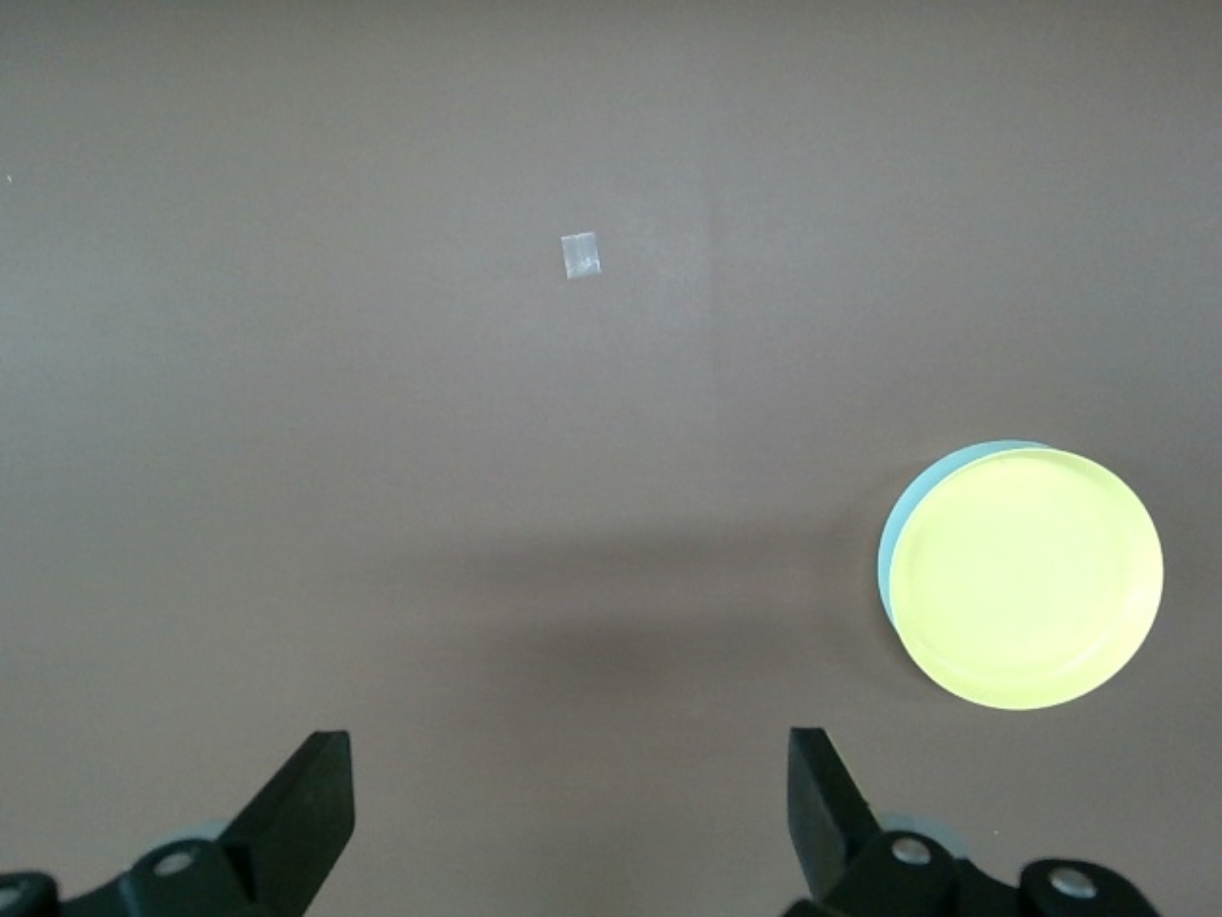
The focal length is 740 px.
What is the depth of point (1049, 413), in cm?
52.2
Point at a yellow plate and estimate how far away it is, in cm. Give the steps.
Pixel: (1028, 558)
Edges: (890, 578), (1161, 578)
Size in pixels = 1161 - 890 = 271 px
Physical size: about 18.0 cm
Depth = focal length * physical size / size in pixels = 740 * 18.0 / 271 = 49.2 cm
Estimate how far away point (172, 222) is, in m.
0.531
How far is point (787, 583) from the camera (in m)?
0.546
